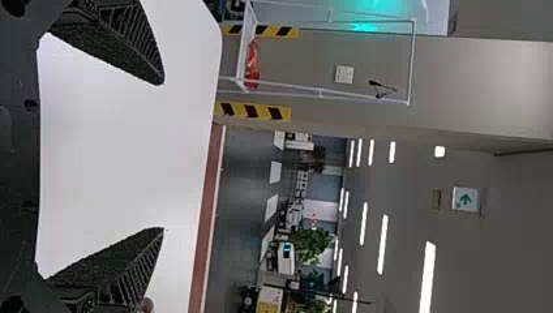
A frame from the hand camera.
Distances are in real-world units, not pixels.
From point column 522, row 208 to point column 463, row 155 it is 108 cm.
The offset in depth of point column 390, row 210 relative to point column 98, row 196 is 562 cm.
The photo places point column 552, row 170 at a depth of 199 cm.
